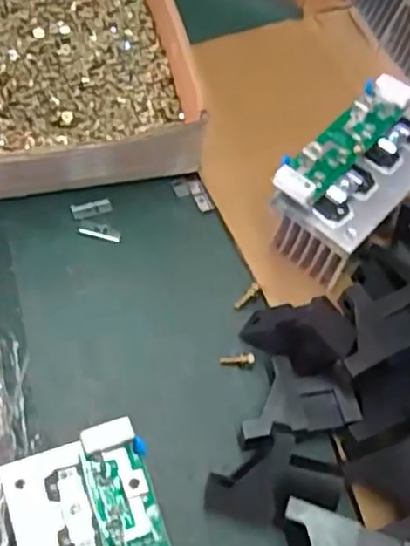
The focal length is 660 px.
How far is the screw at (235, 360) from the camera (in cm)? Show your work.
Edges: (219, 361), (255, 360)
Real span ≈ 2.1 cm
Span in pixels = √((255 - 219)² + (361 - 360)²) = 36 px
Distance from the camera = focal length · real span / span in pixels = 660 · 2.1 / 36 = 38.5 cm
